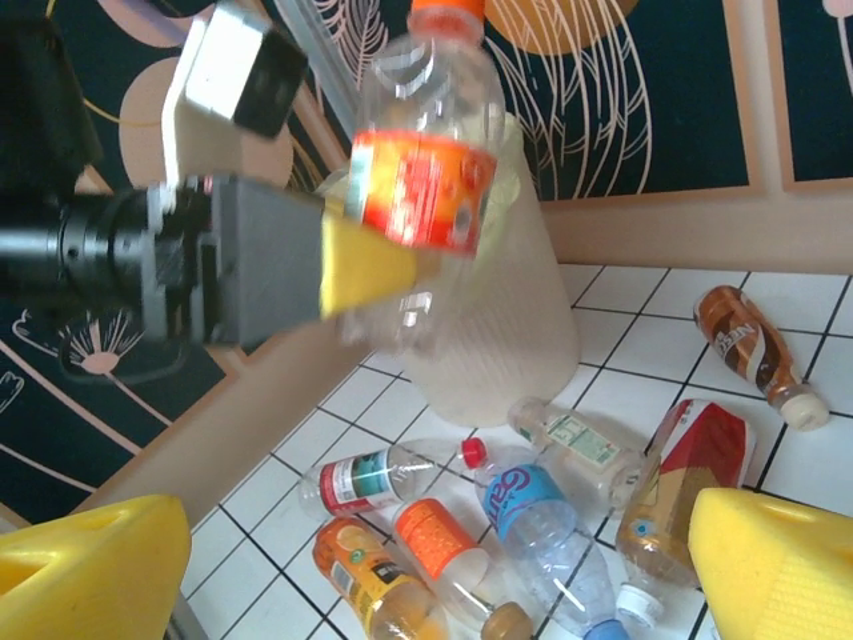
Query: Do I correct left or right to get aligned with the blue-labelled bottle located at (533, 512)?
Result: right
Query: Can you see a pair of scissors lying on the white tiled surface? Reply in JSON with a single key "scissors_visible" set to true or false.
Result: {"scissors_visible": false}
Query: What distance along the pointing axis separates the jaws from the blue-labelled bottle located at (533, 512) (inches)? Digits only.
Result: 10.1
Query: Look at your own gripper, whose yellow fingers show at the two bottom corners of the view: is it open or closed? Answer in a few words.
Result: It's open
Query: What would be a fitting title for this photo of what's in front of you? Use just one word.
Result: Bottles
